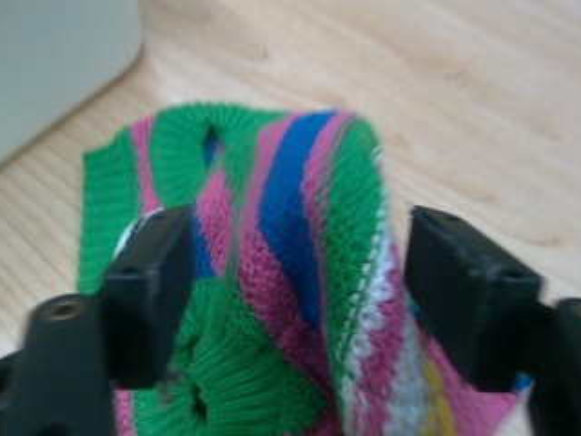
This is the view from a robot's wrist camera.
Question: Depth-wise, which is further back, the cloth at (304,191) or the surface at (20,64)? Answer in JSON.
Answer: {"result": "surface at (20,64)"}

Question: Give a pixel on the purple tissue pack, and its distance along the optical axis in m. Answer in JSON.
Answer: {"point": null, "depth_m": null}

